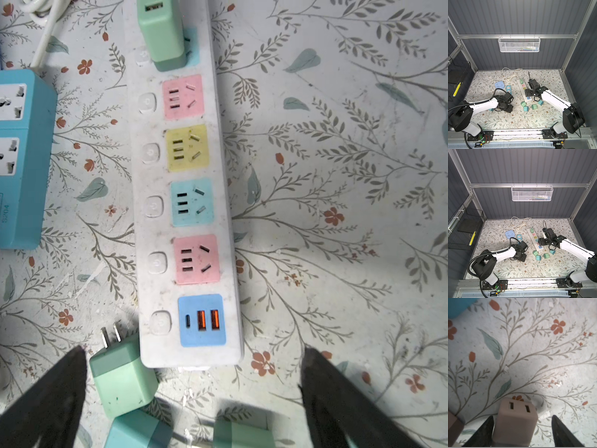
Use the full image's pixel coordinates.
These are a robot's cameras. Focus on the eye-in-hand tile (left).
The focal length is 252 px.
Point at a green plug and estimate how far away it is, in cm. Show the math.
Pixel: (161, 34)
Endpoints: (143, 36), (183, 31)
Size in pixels = sqrt((183 - 143)**2 + (36 - 31)**2) = 40 px
True size ~ 2.9 cm
Depth = focal length * true size / size in pixels = 252 * 2.9 / 40 = 18.3 cm
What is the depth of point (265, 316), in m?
0.21
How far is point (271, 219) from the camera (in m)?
0.22
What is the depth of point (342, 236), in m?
0.21
